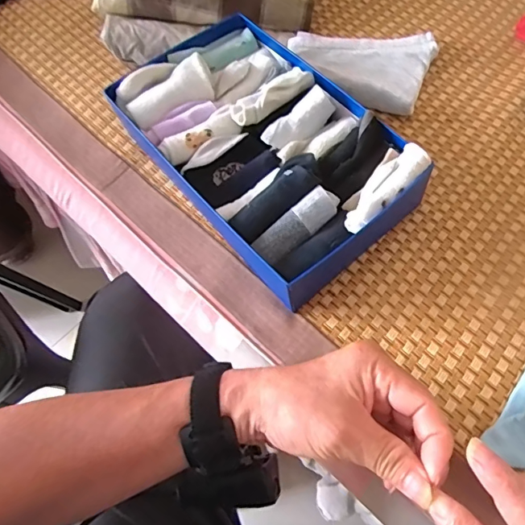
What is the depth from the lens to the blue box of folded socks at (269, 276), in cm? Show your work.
Opposite edges: (181, 43), (368, 248)
Physical span parallel to the image plane ≈ 29.2 cm
Span in pixels = √((368 - 181)² + (248 - 43)²) = 277 px
Focal length ≈ 450 px
Depth = focal length × physical span / span in pixels = 450 × 29.2 / 277 = 47.4 cm
